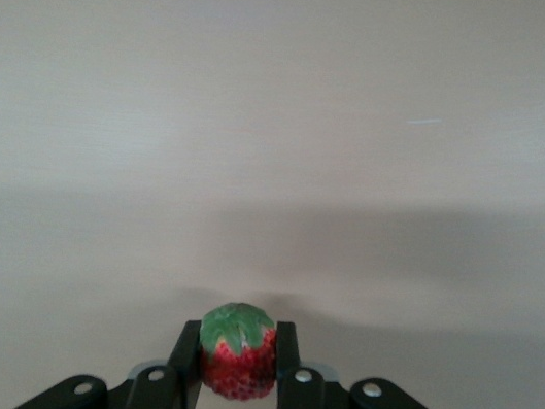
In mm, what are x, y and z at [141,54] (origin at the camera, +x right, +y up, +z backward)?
(-59, 68, -179)

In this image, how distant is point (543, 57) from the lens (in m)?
0.168

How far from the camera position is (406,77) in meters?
0.172

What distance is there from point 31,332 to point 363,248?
6.42 inches

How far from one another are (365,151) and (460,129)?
0.042 metres

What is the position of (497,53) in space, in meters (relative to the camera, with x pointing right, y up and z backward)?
(0.096, 0.065, -0.169)

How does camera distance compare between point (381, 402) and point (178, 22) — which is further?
point (178, 22)

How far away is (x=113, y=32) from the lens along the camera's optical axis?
17.9 cm

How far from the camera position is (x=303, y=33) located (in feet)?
0.569

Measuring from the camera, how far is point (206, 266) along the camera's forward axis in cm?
18.3

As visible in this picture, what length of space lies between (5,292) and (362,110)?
0.189m

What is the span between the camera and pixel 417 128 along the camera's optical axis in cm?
17.3

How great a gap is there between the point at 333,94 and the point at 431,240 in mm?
77

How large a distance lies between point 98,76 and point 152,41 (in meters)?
0.030

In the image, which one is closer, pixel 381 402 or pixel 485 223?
pixel 381 402

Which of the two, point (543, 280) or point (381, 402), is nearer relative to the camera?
point (381, 402)

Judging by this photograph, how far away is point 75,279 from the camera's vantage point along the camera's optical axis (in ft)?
0.615

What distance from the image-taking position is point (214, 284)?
183 millimetres

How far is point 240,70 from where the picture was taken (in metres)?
0.176

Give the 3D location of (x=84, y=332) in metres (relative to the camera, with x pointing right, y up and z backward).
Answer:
(-0.090, -0.061, -0.189)

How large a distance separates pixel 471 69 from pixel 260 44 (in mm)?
92
